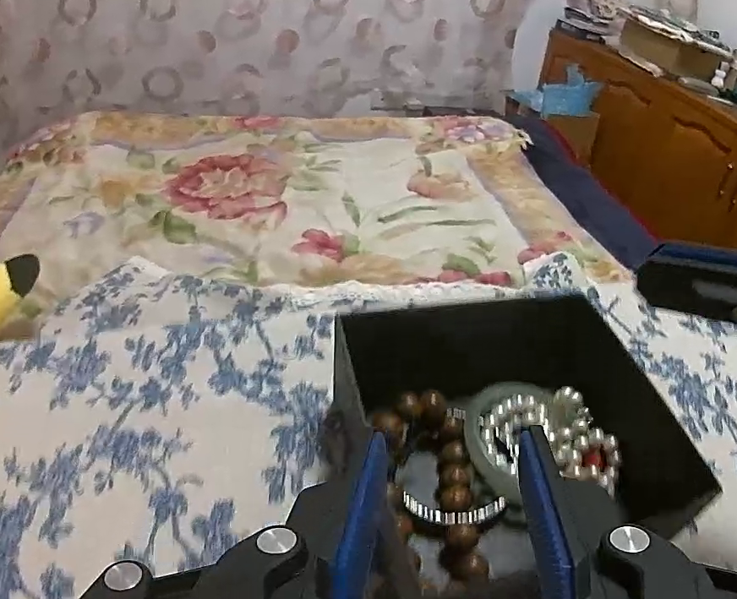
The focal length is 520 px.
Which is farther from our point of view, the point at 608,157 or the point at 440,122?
the point at 608,157

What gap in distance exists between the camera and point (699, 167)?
1.329 meters

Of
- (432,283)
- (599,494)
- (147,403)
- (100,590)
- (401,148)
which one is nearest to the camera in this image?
(100,590)

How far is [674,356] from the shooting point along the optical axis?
0.299 meters

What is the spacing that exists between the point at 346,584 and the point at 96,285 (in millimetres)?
666

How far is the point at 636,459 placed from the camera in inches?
8.14

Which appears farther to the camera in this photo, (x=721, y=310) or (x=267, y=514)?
(x=267, y=514)

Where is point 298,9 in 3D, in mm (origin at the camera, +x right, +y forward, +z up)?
(-297, 1718, 1072)

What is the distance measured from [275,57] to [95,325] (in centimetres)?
156.5

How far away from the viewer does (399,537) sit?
0.145 m

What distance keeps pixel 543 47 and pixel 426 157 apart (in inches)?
50.92

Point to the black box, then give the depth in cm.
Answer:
(523, 346), 25.3 cm

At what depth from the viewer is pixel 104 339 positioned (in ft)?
0.908

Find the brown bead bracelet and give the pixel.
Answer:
[445,472]

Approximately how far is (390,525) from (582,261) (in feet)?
2.736

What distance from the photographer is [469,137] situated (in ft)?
4.295

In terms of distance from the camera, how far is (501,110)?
6.867 feet

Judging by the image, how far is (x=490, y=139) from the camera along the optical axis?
1.305m

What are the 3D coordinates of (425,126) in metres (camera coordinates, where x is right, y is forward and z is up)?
(0.141, 1.318, 0.458)
